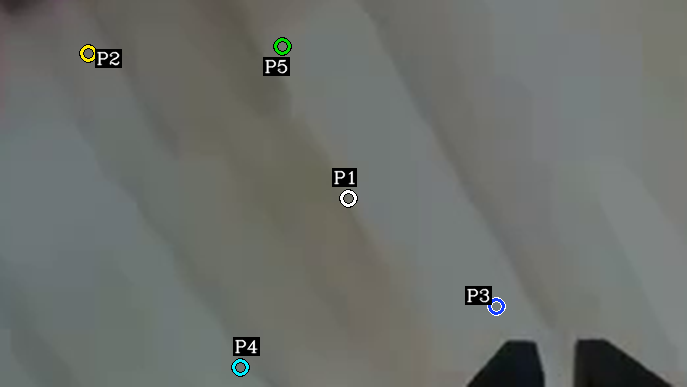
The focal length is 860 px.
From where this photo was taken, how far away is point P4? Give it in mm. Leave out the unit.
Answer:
182
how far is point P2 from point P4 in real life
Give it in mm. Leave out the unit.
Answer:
69
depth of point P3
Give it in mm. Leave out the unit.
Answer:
189
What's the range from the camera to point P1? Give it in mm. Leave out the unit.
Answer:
184
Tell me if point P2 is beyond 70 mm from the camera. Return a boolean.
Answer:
true
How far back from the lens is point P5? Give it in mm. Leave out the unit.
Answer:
182
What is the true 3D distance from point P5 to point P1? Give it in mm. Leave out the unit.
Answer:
34
